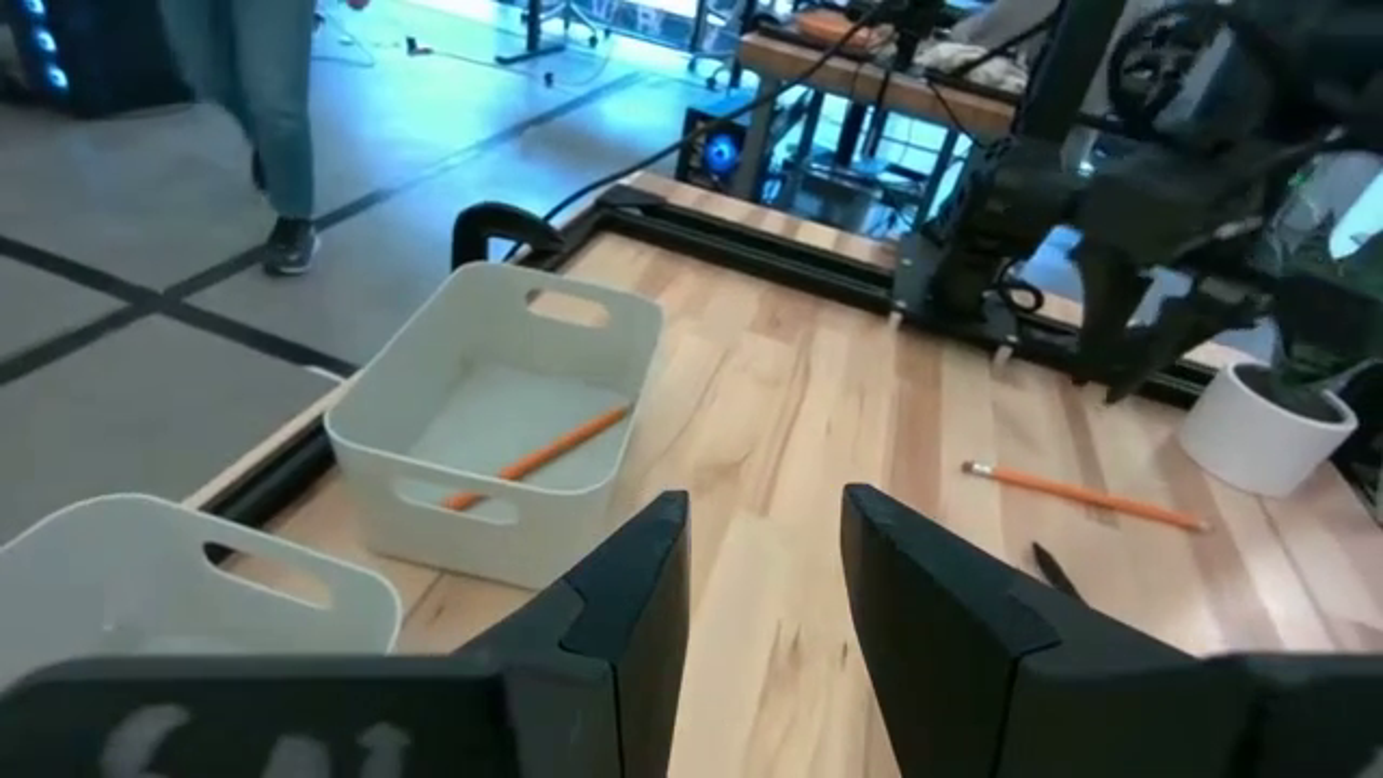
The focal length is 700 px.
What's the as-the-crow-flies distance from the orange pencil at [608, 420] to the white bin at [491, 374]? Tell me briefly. Close to 9.5 centimetres.
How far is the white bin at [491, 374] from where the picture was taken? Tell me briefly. Its depth is about 49.7 centimetres.
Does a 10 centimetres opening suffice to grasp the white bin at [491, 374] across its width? no
